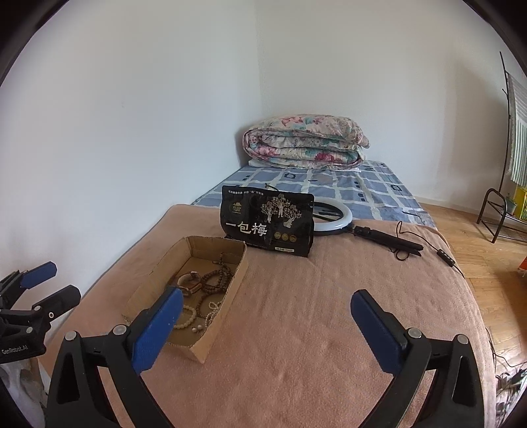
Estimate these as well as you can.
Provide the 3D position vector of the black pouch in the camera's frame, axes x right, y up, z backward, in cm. (2.5, 1.9, -48.0)
